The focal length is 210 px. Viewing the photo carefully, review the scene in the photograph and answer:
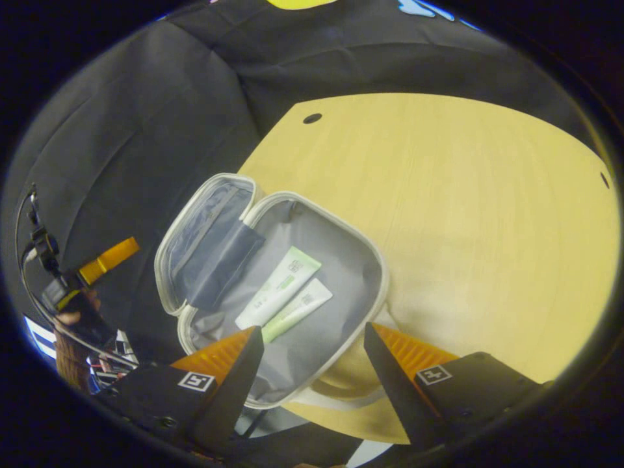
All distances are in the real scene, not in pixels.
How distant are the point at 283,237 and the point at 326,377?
0.774 feet

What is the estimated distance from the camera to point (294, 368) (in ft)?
0.713

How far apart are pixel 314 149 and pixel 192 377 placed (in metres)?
0.455

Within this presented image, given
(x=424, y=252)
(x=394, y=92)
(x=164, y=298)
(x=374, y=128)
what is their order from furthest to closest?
(x=394, y=92), (x=374, y=128), (x=164, y=298), (x=424, y=252)

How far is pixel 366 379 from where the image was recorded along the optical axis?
7.05 inches

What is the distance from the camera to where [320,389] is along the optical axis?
0.632ft

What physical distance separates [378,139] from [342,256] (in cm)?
27.4

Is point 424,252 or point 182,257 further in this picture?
point 182,257

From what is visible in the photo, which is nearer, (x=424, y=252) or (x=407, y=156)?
(x=424, y=252)

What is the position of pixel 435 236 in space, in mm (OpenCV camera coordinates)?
(156, 2, 230)

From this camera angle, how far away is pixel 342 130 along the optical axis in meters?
0.413

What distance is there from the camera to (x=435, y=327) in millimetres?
181

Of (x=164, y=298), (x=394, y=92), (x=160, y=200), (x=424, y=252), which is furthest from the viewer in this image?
(x=160, y=200)

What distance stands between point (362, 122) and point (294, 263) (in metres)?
0.380

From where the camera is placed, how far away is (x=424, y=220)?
246 millimetres

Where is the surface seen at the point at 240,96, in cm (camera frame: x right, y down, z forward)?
(-33.3, -73.5, 72.7)

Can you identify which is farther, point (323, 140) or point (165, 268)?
point (323, 140)

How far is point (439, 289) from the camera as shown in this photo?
19.9cm

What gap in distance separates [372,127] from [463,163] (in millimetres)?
212

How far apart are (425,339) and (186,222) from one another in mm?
451

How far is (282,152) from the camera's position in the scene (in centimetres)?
46.2

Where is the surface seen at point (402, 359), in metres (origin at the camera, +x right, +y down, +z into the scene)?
(0.049, 0.075, 0.084)

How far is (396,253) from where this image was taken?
0.799 ft
